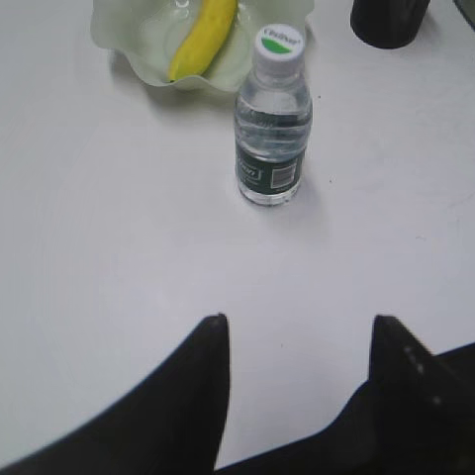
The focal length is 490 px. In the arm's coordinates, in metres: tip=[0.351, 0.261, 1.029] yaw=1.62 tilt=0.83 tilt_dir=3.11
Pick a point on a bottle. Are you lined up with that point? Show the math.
Bottle: at (274, 106)
Where the gripper would land, going straight down: (258, 427)
Offset right in the image ≈ -0.002 m
Offset up in the image ≈ 0.189 m
Image right, in the arm's axes = (cos(yaw), sin(yaw)) = (cos(1.62), sin(1.62)) = (-0.049, 0.999)
Image up, in the arm's axes = (-sin(yaw), cos(yaw)) = (-0.999, -0.049)
Move = offset right × image right + offset up × image up = -0.002 × (-0.049, 0.999) + 0.189 × (-0.999, -0.049) = (-0.189, -0.011) m
New position = tip + move = (0.351, 0.261) + (-0.189, -0.011) = (0.162, 0.250) m
Distance to move = √((-0.189)² + (-0.011)²) = 0.189 m
Lined up (within 0.02 m)? 0.189 ≥ 0.02, so no
